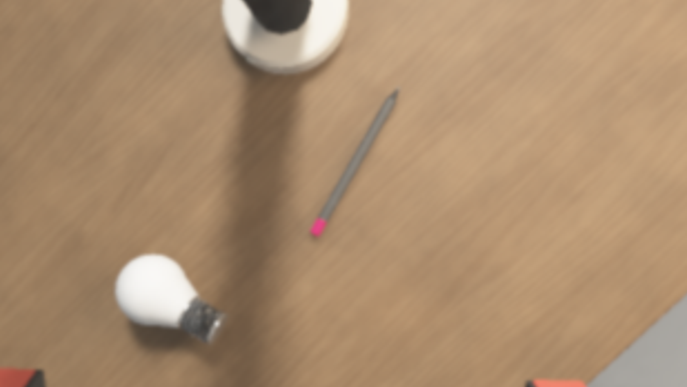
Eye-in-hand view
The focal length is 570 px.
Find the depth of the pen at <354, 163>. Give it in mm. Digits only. 408
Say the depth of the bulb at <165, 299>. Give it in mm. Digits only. 379
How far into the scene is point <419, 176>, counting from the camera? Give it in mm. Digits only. 410
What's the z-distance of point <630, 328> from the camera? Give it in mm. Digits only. 390
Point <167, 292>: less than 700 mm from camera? Yes
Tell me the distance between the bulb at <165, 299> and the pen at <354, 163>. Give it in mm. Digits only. 160
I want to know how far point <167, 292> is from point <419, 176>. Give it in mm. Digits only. 192
